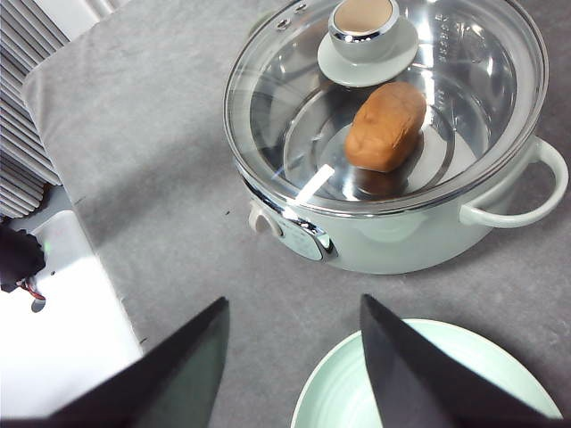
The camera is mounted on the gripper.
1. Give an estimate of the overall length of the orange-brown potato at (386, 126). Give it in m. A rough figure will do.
0.08
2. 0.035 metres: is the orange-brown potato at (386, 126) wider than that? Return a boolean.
true
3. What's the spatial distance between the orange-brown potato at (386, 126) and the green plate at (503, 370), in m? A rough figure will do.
0.21
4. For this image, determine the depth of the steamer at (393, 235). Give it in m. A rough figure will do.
0.28
